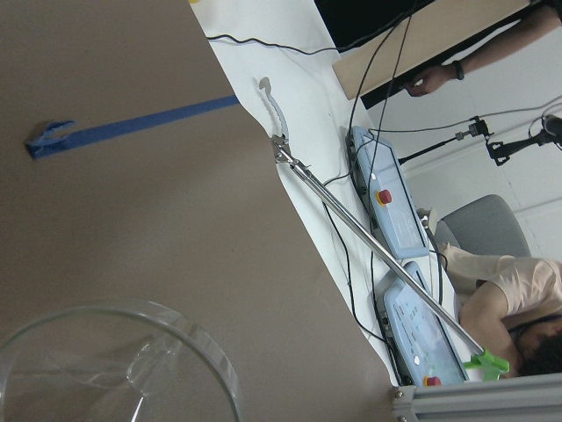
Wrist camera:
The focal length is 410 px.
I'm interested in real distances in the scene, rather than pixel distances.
I'm wondering how far the spot at (170,69) is from the spot at (366,216).
56.0 centimeters.
I'm wondering how far the spot at (387,160) is from the spot at (77,246).
81.8 centimeters.
I'm wondering how far the spot at (262,114) is from the spot at (497,261).
107.3 centimeters.
What's the range from the camera to the spot at (262,114)?
64.8 centimeters.
is the spot at (387,160) behind the spot at (170,69) depth-wise
Yes.
Need the closer of the spot at (497,261) and the spot at (342,238) to the camera.
The spot at (342,238).
